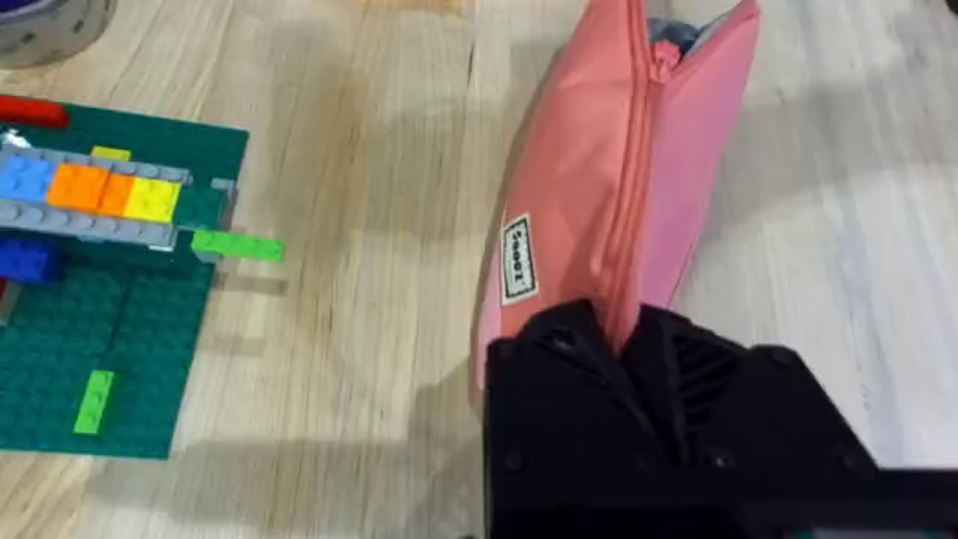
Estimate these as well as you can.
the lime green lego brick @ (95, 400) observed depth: 0.212 meters
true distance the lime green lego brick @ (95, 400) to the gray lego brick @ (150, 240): 0.069 meters
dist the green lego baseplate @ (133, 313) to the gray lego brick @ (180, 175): 0.071 meters
